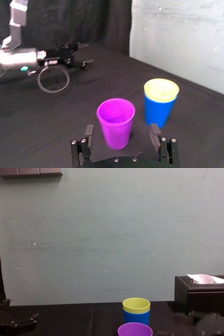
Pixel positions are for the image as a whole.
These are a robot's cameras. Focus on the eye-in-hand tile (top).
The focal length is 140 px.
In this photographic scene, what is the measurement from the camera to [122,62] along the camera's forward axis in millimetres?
600

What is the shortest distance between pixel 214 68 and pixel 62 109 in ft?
2.162

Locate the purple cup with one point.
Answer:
(116, 122)

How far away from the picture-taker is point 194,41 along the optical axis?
0.649 m

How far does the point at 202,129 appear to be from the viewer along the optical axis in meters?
0.293

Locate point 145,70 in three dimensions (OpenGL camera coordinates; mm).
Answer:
(125, 60, -531)

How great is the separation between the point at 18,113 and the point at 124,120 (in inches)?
11.04

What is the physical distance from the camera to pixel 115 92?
0.418 m

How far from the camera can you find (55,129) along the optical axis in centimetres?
30.5

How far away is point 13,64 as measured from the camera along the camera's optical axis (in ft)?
1.136

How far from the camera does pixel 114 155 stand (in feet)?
0.825

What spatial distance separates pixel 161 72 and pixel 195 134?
10.84 inches

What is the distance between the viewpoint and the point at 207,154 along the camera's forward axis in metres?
0.248

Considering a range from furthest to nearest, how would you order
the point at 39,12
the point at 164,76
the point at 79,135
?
the point at 39,12 → the point at 164,76 → the point at 79,135

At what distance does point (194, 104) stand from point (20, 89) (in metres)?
0.528

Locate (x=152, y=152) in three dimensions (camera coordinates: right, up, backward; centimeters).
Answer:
(7.2, -12.3, -25.4)

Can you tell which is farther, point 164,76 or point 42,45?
point 42,45

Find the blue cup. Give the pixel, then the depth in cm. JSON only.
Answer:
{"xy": [158, 111], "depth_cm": 26.4}

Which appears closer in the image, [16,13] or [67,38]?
[16,13]
